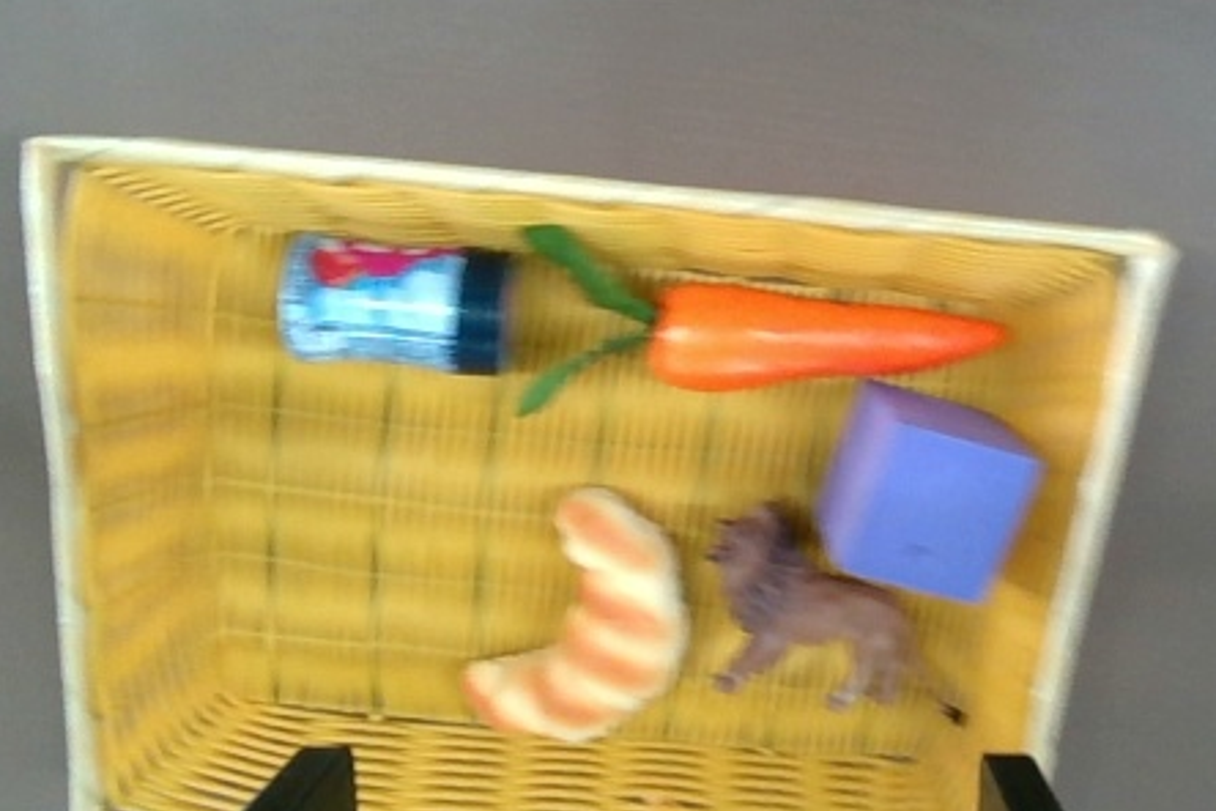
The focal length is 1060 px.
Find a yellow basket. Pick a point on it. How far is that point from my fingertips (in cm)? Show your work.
Where the fingertips would meet: at (679, 776), depth ≈ 16.4 cm
Yellow basket: at (294, 543), depth ≈ 45.3 cm
Ahead = object depth − fingertip depth = 45.3 − 16.4 = 28.9 cm
Right of the fingertips ≈ -18.4 cm
Down from the fingertips ≈ 0.6 cm
Distance = √(ahead² + right² + down²) = √(28.9² + (-18.4)² + 0.6²) = 34.3 cm
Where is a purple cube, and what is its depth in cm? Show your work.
Pixel: (927, 494)
Edge pixels: (831, 464), (1018, 526)
Size in pixels = √((1018 − 831)² + (526 − 464)²) = 197 px
Actual size ≈ 8.0 cm
Distance from the camera = focal length × actual size / size in pixels = 1060 × 8.0 / 197 = 43.0 cm
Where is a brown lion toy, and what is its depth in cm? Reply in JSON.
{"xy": [787, 604], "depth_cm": 43.6}
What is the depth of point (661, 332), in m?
0.401
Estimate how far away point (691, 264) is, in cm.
41.6
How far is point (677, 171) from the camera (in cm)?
42.4
